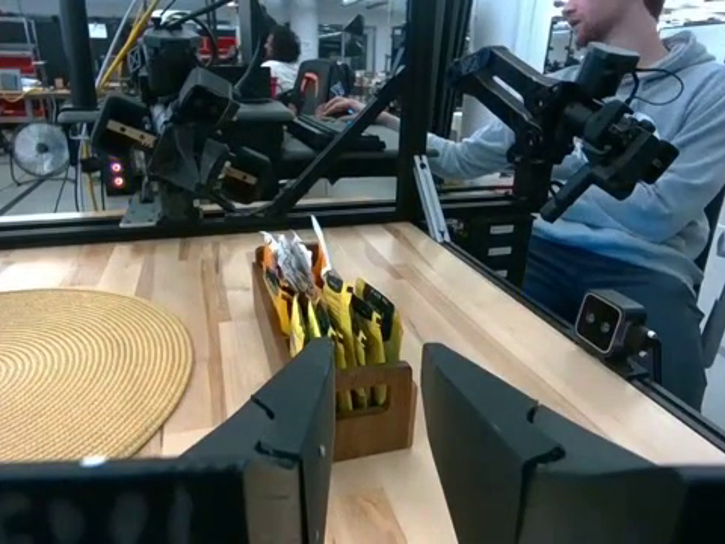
1. Measure the spot at pixel (385, 165) to the spot at pixel (407, 218), straight line.
[A] 19.9cm
[B] 6.9cm
[C] 11.7cm
A
2. Of the spot at pixel (385, 165) and the spot at pixel (361, 484), which one is farther from the camera?
[A] the spot at pixel (385, 165)
[B] the spot at pixel (361, 484)
A
3. What's the camera depth reading for the spot at pixel (209, 377)?
[A] 16.0cm
[B] 31.9cm
B
4. Does the gap between the lens and the spot at pixel (219, 432) exceed 10cm?
[A] Yes
[B] No
B
